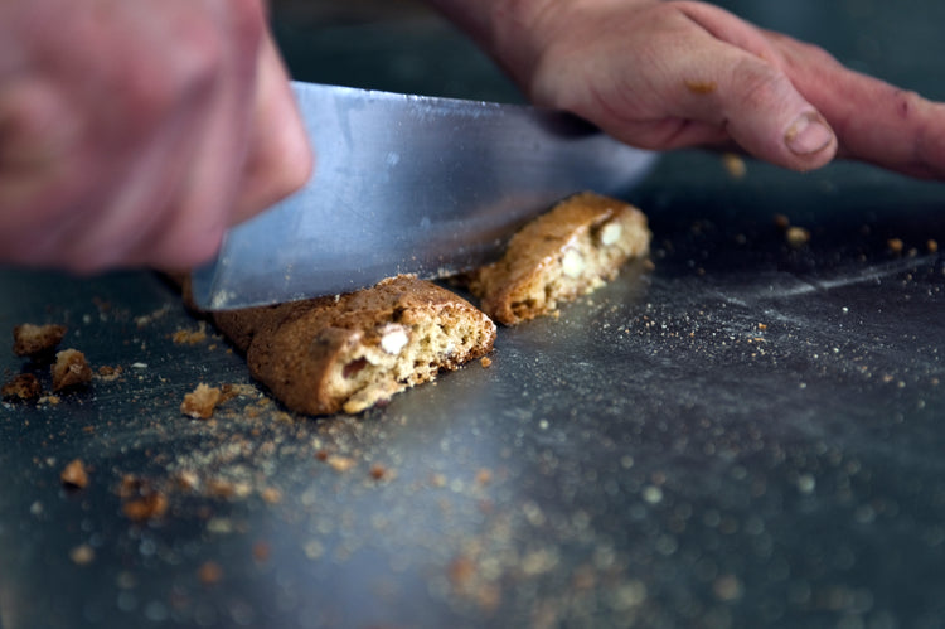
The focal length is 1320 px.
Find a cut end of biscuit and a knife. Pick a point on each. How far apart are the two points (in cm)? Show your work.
Cut end of biscuit: at (562, 257), depth ≈ 45.6 cm
Knife: at (407, 192), depth ≈ 42.9 cm
Difference in the image plane ≈ 5.6 cm
Depth difference = 45.6 − 42.9 = 2.7 cm
Distance = √(difference in the image plane² + depth difference²) = √(5.6² + 2.7²) = 6.2 cm
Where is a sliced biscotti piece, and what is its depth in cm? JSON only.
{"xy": [358, 344], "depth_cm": 39.4}
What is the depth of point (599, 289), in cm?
46.6
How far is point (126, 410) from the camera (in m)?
0.400
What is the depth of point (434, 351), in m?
0.412
